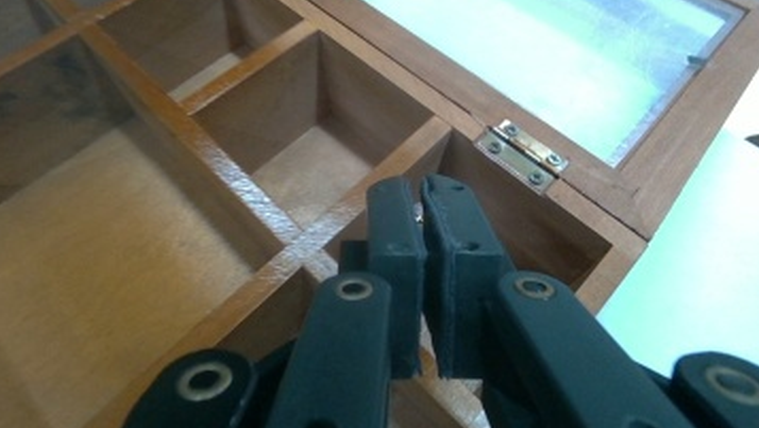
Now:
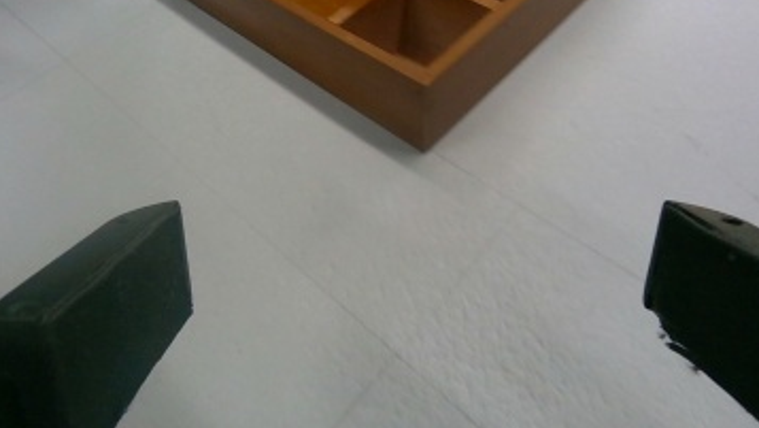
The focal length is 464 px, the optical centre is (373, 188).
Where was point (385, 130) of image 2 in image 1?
out of view
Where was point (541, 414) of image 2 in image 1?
out of view
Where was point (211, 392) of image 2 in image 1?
out of view
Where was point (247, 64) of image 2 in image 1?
out of view
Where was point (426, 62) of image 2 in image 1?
out of view
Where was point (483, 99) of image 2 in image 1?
out of view
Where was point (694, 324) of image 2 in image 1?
on the gripper
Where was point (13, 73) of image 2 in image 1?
out of view
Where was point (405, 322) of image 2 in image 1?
out of view
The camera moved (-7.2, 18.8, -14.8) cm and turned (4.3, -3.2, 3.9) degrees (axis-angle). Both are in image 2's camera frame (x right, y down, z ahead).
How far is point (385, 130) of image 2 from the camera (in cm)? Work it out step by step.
Match in image 1: out of view, so can't triangulate
Estimated depth ~ 25.6 cm
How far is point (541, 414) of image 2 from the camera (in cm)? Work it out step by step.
Match in image 1: out of view, so can't triangulate
Estimated depth ~ 17.5 cm
